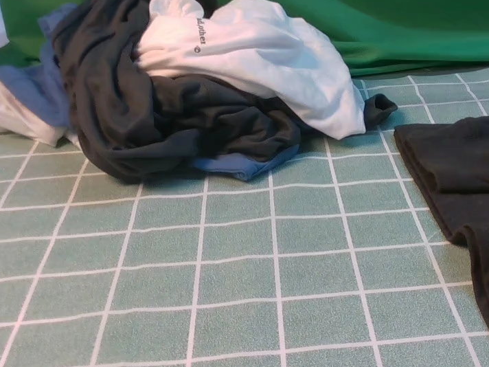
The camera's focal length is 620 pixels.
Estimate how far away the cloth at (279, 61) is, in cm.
49.3
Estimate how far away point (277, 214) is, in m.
0.42
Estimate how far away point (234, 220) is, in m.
0.42
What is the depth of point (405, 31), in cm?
64.6
